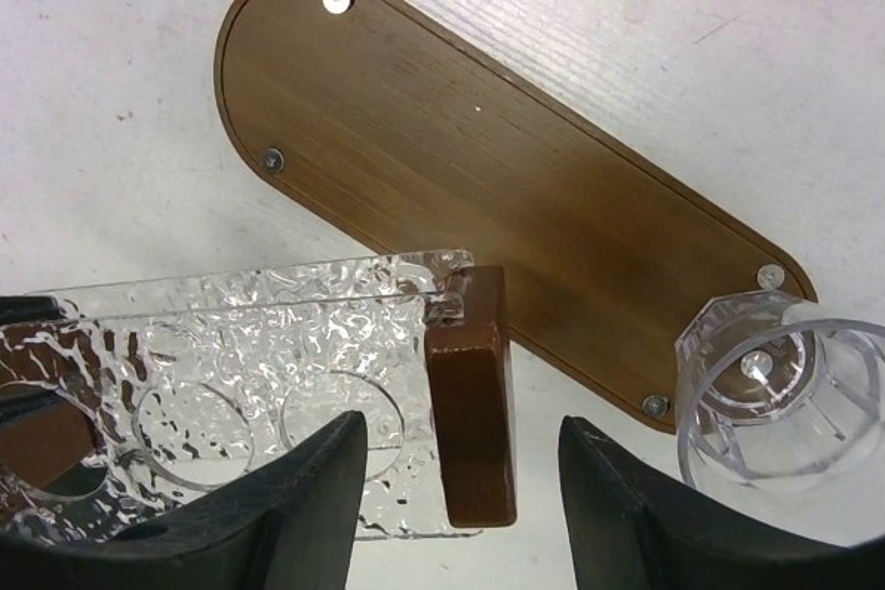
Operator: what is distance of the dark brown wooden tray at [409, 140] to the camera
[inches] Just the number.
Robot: 10.2
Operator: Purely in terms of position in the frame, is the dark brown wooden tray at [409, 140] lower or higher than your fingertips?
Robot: higher
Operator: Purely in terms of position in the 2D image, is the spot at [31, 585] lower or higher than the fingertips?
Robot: lower
